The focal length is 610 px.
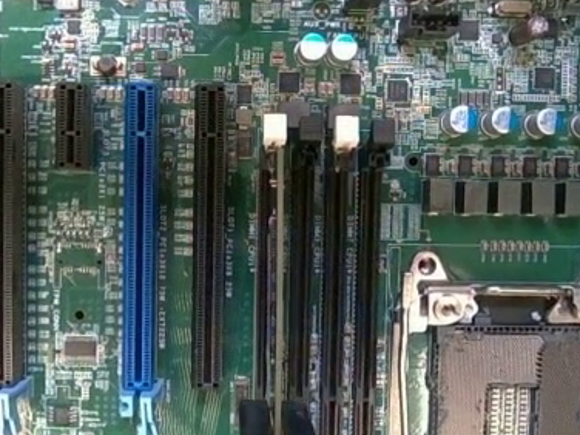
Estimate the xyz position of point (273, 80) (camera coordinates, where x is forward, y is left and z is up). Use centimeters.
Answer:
(18.8, 0.5, 4.2)

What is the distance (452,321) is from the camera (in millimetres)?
192

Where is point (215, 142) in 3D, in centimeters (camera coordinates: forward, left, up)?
(18.1, 2.2, 2.2)

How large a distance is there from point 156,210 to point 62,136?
0.115 ft

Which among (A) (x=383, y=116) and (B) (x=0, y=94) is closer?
(B) (x=0, y=94)

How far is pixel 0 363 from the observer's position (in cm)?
17.2

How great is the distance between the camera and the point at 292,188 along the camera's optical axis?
0.187 metres

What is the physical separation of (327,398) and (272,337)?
2.6cm

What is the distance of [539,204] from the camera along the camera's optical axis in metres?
0.193

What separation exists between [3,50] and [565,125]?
17.6 centimetres

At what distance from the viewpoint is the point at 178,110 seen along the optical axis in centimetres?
18.5

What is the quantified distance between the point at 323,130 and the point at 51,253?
0.090m

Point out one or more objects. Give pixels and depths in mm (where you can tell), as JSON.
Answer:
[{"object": "ram", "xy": [281, 318]}, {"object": "motherboard", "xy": [91, 275], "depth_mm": 182}, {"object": "CPU socket", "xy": [514, 389], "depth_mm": 197}]

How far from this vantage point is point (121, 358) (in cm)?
18.3

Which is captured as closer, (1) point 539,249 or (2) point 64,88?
(2) point 64,88

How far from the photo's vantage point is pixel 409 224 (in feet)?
0.635

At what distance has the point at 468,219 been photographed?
0.642ft
